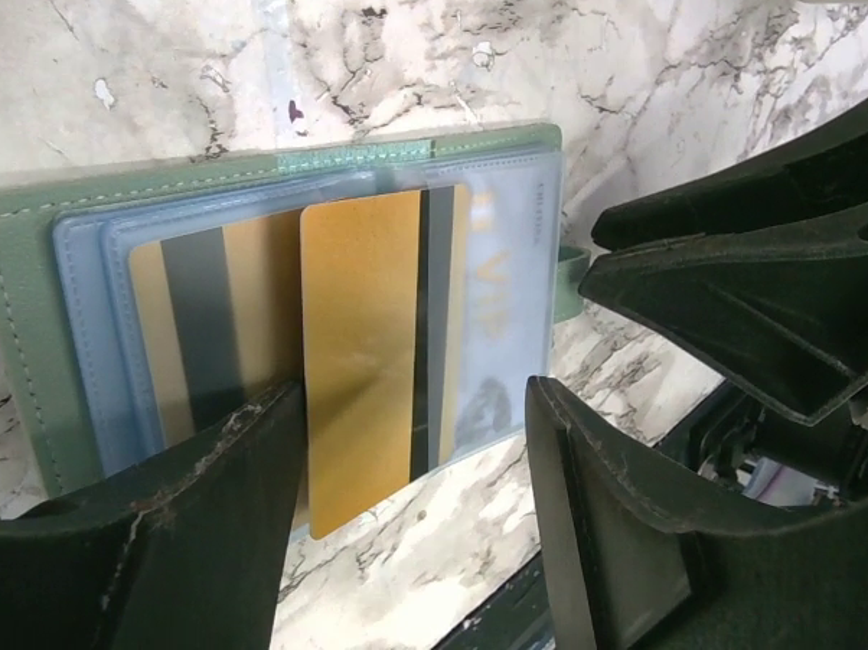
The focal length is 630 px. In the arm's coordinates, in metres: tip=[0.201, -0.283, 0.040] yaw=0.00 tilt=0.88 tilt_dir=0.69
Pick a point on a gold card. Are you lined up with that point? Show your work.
Gold card: at (358, 348)
Going straight down, the gripper lands at: (381, 371)
Gap right in the picture ≈ -0.007 m
Gap up in the picture ≈ 0.009 m
Picture right, in the arm's axes = (cos(yaw), sin(yaw)) = (cos(0.00), sin(0.00)) = (1.000, 0.000)
Picture up, in the arm's axes = (-sin(yaw), cos(yaw)) = (0.000, 1.000)
Move = gap right * picture right + gap up * picture up = -0.007 * (1.000, 0.000) + 0.009 * (0.000, 1.000) = (-0.007, 0.009) m
New position = tip + move = (0.201, -0.283) + (-0.007, 0.009) = (0.194, -0.274) m
Length of the move = sqrt((-0.007)^2 + 0.009^2) = 0.011 m
Lined up (within 0.02 m)? 0.011 < 0.02, so yes
